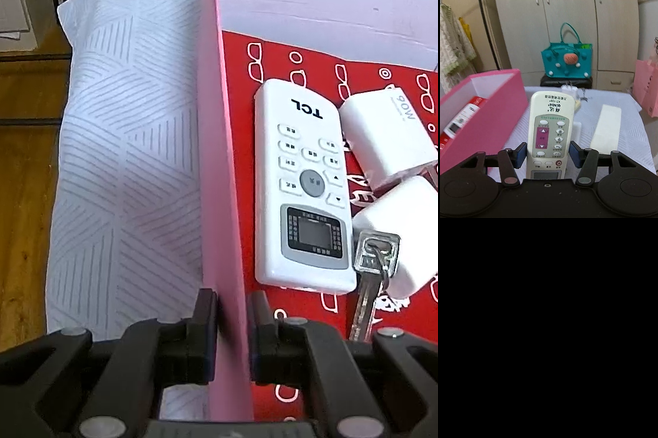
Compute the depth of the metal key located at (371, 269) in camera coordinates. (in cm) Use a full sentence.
The depth of the metal key located at (371, 269) is 20.9cm.

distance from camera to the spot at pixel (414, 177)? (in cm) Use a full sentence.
The distance from the camera to the spot at pixel (414, 177) is 23.3cm.

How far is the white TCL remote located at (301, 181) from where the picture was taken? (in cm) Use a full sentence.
The distance between the lens and the white TCL remote located at (301, 181) is 22.1cm.

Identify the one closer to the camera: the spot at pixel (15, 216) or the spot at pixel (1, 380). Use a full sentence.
Depth-wise, of the spot at pixel (15, 216) and the spot at pixel (1, 380), the nearer is the spot at pixel (1, 380).

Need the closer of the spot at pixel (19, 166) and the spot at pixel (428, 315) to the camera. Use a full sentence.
From the camera's viewpoint, the closer of the spot at pixel (19, 166) and the spot at pixel (428, 315) is the spot at pixel (428, 315).

